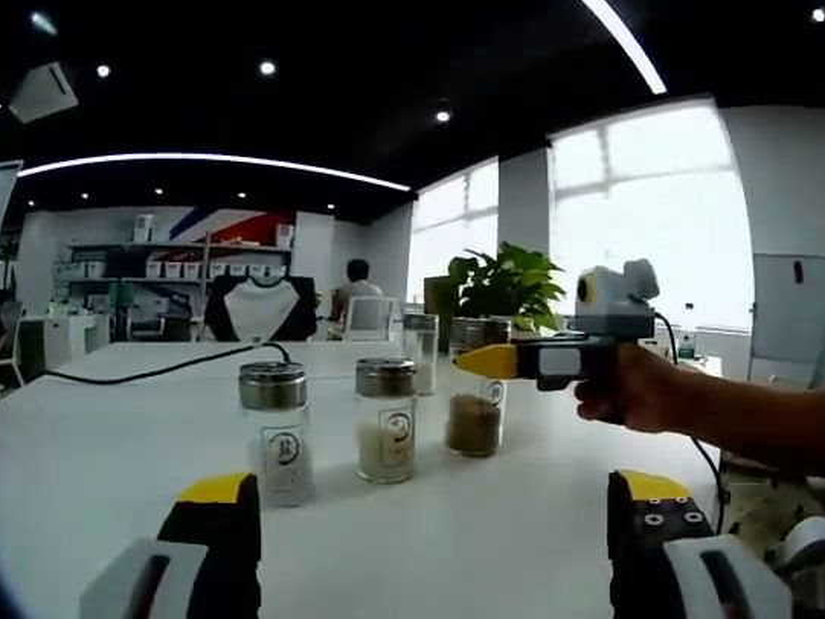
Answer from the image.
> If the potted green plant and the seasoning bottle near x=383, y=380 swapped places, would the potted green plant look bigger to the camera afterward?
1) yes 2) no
1)
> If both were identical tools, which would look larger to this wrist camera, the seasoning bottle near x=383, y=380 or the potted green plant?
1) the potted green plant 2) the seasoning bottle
2)
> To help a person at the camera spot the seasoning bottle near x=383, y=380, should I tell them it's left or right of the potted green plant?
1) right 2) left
2)
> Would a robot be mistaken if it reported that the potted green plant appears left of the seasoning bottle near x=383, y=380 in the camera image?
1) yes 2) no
1)
